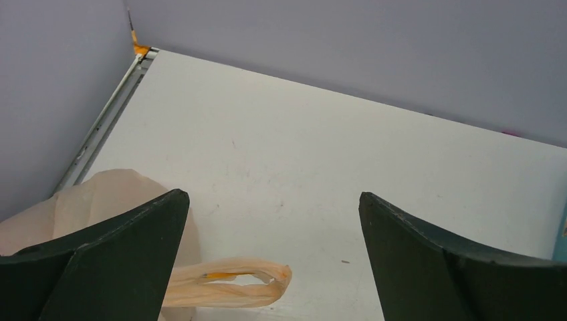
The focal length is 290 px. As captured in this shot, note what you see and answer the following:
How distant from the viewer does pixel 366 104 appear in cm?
61.0

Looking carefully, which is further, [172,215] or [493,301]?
[172,215]

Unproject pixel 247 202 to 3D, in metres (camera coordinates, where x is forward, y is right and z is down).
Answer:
(0.440, -0.053, 0.059)

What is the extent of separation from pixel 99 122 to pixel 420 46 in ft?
1.901

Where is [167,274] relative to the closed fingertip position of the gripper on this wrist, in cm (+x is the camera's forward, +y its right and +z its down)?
(-2.4, -4.5, 3.1)

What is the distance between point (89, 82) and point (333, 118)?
0.430m

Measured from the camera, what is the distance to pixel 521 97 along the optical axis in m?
0.586

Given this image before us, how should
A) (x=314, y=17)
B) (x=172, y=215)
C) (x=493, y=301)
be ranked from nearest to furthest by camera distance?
1. (x=493, y=301)
2. (x=172, y=215)
3. (x=314, y=17)

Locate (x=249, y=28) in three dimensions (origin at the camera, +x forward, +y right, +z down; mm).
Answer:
(538, -61, -253)

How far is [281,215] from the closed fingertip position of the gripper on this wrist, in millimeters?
297

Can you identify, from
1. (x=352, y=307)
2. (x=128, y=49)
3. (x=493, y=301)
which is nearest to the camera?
(x=493, y=301)

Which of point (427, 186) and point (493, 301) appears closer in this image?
point (493, 301)

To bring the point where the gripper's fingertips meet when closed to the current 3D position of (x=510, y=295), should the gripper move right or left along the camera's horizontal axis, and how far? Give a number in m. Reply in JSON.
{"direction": "right", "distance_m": 0.046}

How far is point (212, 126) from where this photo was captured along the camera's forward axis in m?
0.507

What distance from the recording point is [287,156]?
501 mm

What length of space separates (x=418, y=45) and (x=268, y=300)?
50.9 centimetres

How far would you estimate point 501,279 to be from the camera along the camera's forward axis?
0.052m

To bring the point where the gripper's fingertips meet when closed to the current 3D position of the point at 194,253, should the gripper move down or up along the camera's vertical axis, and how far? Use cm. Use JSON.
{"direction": "down", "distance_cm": 10.3}

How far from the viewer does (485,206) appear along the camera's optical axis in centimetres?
52.3

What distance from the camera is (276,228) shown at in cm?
42.7

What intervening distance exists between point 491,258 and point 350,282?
37.0 cm

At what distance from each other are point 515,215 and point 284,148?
17.49 inches

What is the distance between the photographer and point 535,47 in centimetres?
49.8

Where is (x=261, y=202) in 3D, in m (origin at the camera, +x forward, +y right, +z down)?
(0.445, -0.031, 0.059)

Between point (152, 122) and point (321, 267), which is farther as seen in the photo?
point (152, 122)

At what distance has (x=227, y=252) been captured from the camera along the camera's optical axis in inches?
15.56

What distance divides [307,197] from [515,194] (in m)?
0.419
